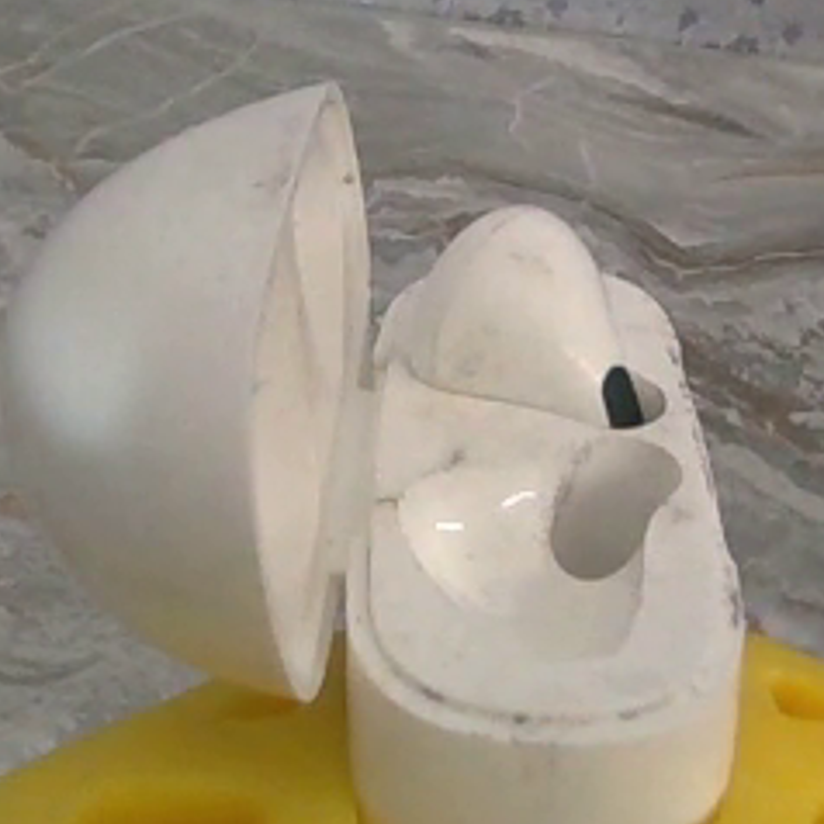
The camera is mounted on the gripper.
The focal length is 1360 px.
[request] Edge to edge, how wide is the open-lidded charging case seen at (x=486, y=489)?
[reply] 0.046 m wide.
